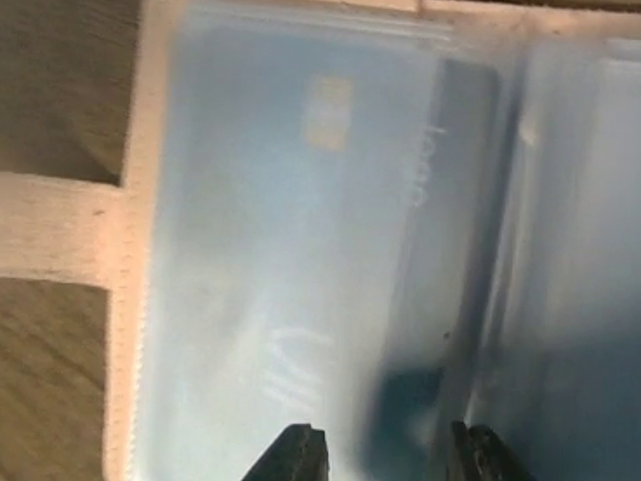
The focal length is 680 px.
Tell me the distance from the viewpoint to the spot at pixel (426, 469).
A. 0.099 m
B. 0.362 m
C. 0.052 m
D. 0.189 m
A
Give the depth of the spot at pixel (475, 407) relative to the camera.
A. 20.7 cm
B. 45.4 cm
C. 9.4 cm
C
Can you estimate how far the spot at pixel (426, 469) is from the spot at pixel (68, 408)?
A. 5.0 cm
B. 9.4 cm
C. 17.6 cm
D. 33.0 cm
B
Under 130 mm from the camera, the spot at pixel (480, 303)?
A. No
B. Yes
B
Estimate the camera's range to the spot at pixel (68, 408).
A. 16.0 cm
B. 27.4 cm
A
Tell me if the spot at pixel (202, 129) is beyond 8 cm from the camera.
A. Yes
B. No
A
